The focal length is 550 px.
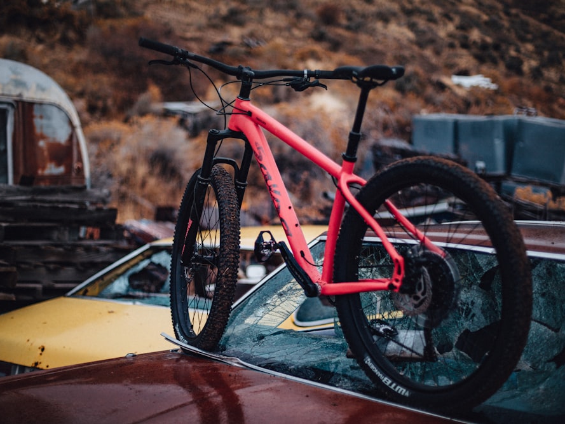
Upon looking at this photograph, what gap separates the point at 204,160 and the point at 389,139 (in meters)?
12.8

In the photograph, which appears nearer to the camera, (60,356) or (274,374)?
(274,374)

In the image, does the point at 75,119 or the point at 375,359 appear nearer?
the point at 375,359

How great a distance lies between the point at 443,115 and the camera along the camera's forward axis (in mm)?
15732

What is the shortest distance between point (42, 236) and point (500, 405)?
533cm

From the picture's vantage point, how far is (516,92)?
24736 millimetres

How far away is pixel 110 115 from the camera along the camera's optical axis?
19.6 m

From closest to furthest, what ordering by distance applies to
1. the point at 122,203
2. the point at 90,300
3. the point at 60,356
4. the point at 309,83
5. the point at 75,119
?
1. the point at 309,83
2. the point at 60,356
3. the point at 90,300
4. the point at 75,119
5. the point at 122,203

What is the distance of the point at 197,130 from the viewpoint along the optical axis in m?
17.4

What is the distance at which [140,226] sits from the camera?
8618 mm

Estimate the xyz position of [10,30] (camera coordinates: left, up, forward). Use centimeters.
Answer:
(1086, 723, 2193)

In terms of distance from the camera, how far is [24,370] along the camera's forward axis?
3320 millimetres

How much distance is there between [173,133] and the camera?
632 inches

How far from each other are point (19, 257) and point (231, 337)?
370 centimetres

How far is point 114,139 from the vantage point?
16242mm

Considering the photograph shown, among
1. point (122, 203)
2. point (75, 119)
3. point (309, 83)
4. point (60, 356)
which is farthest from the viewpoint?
point (122, 203)

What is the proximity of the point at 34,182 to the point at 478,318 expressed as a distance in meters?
6.22

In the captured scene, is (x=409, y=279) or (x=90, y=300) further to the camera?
(x=90, y=300)

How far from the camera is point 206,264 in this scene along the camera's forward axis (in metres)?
2.92

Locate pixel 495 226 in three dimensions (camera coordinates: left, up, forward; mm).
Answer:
(-639, -44, 1675)

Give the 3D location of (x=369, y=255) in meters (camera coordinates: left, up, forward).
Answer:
(-0.38, -0.19, 2.45)

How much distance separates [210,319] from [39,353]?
1.52 m

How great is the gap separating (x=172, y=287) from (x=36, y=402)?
1386 mm
